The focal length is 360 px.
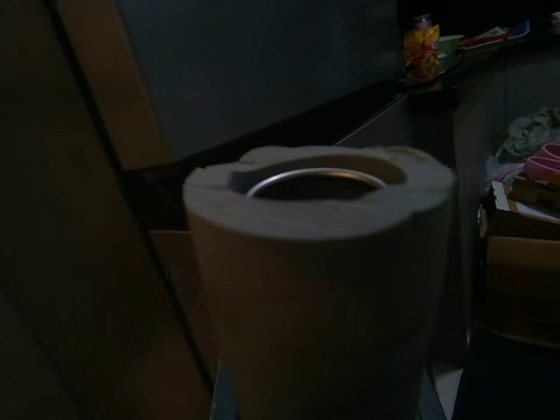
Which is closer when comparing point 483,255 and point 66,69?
point 66,69

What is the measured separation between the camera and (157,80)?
0.651ft

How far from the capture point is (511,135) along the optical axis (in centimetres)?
141.1

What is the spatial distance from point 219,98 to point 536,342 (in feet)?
3.81

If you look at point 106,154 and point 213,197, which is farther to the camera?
point 106,154

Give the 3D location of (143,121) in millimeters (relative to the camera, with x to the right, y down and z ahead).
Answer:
(-79, -48, 203)

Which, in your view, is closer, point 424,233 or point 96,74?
point 424,233

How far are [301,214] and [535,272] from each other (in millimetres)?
1070

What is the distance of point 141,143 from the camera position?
210mm

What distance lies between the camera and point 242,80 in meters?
0.25

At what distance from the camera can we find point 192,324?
0.883 feet

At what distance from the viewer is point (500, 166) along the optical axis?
1333 mm

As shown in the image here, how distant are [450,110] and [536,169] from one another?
0.40m

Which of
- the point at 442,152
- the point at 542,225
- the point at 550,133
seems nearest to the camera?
the point at 442,152

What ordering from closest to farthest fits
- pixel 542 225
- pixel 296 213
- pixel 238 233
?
pixel 238 233, pixel 296 213, pixel 542 225

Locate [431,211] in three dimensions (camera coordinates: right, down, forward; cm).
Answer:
(2.9, 0.1, 6.6)

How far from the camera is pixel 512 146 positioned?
1341mm

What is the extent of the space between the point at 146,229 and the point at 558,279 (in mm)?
1032

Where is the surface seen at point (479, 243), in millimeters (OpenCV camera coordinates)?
(577, 112, 1020)

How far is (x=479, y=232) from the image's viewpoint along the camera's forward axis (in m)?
1.03

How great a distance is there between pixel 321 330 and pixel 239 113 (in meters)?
0.19

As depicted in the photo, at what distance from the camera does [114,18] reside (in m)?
0.18
